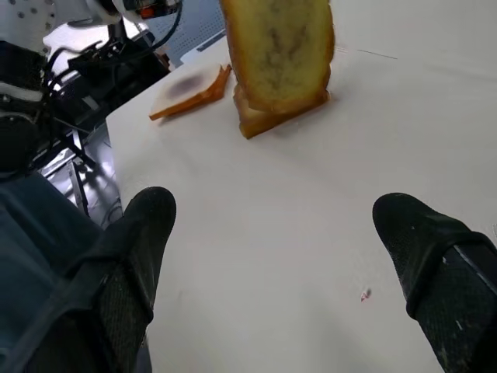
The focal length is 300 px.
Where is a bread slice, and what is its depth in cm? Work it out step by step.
Location: (280, 39)
Edges: (231, 56), (332, 56)
Span in pixels = 332 - 231 = 101 px
Real span ≈ 12.1 cm
Depth = focal length · real span / span in pixels = 300 · 12.1 / 101 = 35.9 cm
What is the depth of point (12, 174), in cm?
39.7
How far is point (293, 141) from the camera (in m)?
0.364
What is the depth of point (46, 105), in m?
0.392
